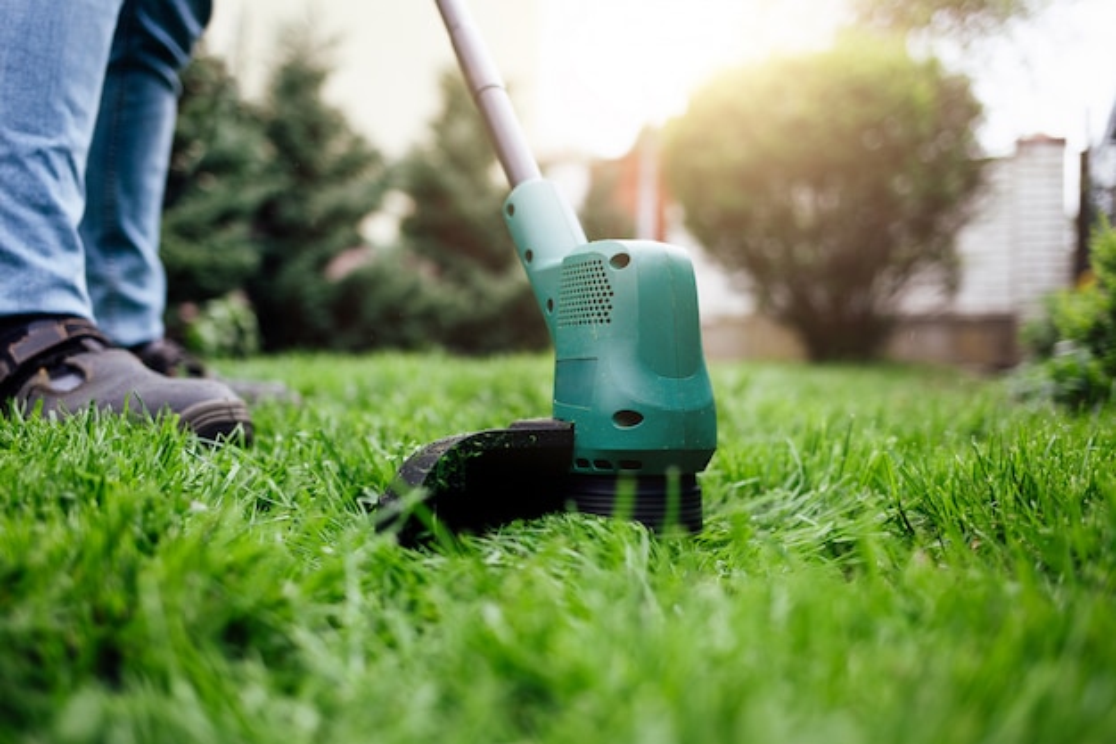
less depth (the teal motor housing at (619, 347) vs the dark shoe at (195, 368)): the teal motor housing
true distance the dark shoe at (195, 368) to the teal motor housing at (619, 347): 52.2 cm
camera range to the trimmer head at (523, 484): 83.8 cm
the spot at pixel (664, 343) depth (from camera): 84.3 cm
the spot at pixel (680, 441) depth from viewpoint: 83.2 cm
